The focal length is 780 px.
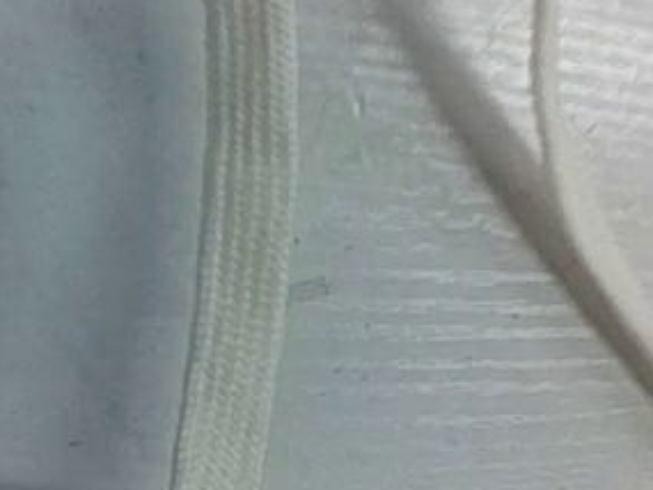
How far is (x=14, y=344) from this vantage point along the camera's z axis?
4.55 inches

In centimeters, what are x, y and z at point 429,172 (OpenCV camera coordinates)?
(1.6, -1.1, 12.1)

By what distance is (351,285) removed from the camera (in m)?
0.122

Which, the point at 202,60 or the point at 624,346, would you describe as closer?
the point at 202,60

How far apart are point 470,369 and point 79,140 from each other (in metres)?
0.073

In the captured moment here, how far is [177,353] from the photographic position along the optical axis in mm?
120

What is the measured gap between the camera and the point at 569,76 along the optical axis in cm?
12.1

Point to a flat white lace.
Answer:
[239,159]

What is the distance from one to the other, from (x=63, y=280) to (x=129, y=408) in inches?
0.92

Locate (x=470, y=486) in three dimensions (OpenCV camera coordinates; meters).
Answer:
(0.026, 0.042, 0.132)

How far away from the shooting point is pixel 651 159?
126mm

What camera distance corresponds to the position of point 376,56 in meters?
0.116

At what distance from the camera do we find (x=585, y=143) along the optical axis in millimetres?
124

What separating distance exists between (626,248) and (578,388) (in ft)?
0.083

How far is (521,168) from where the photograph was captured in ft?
0.403

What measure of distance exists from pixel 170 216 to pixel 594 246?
70 mm
